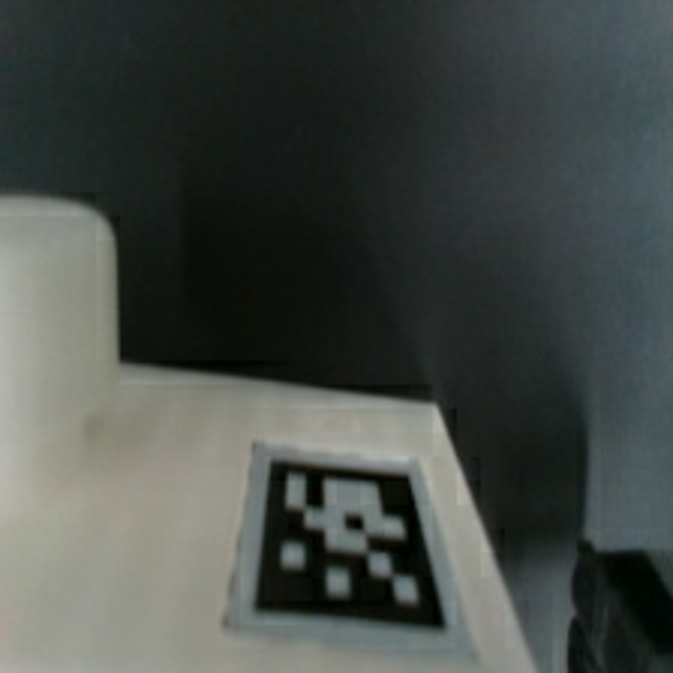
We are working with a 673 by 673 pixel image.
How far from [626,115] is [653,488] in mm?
40

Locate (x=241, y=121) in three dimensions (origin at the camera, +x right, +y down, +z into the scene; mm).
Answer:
(-16, -19, 76)

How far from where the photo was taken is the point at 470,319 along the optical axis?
0.08 metres

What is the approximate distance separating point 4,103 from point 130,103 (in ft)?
0.07

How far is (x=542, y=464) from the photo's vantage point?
3.46 inches

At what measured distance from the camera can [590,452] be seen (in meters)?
0.09

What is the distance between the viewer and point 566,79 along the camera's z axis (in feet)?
0.26

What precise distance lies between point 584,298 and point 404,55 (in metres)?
0.04

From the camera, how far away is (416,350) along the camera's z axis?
0.08 m

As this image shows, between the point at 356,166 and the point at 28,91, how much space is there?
0.05 metres

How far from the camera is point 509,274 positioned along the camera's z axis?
8.2 cm

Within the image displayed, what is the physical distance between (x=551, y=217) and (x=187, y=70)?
0.201ft

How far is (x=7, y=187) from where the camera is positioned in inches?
3.00

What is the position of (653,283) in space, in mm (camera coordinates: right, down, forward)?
(55, -5, 84)

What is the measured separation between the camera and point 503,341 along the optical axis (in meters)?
0.08

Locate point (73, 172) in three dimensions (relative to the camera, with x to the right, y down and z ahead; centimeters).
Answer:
(-4.3, -1.4, 7.6)

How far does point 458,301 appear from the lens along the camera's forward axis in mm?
82
